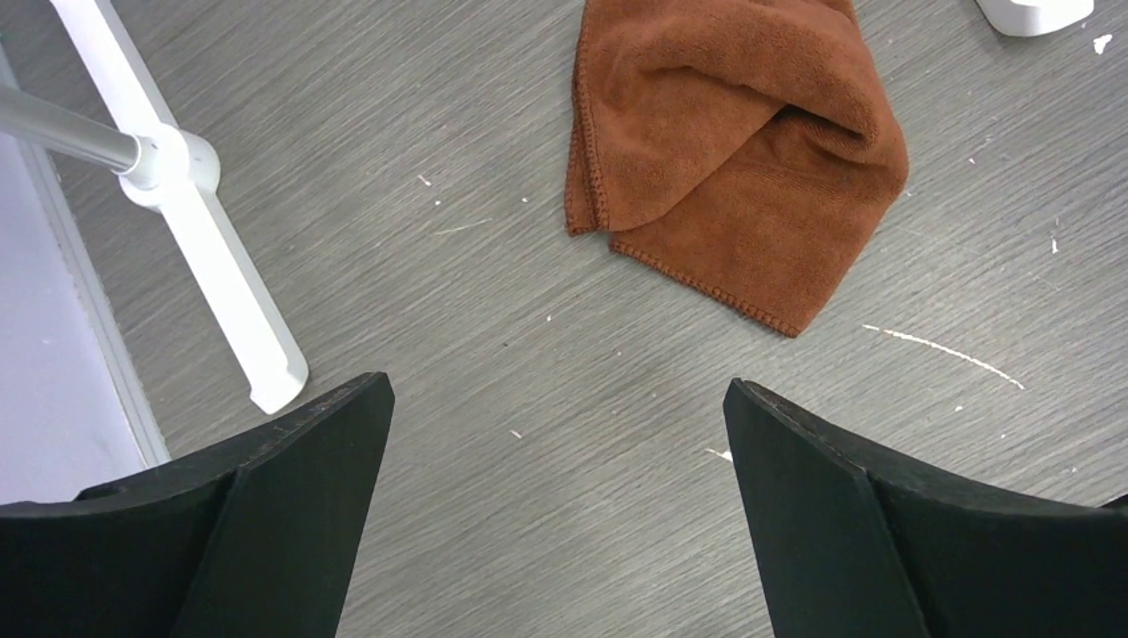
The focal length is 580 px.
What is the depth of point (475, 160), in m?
0.355
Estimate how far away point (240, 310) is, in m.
0.359
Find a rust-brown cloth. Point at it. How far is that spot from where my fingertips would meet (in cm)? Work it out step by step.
Where the fingertips would meet: pixel (554, 391), depth ≈ 14.9 cm
Rust-brown cloth: pixel (738, 165), depth ≈ 29.6 cm
Forward = object depth - fingertip depth = 29.6 - 14.9 = 14.7 cm
Right of the fingertips ≈ 9.3 cm
Down from the fingertips ≈ -9.9 cm
Straight-line distance = sqrt(forward^2 + right^2 + down^2) = sqrt(14.7^2 + 9.3^2 + (-9.9)^2) = 20.0 cm
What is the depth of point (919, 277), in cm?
29.8
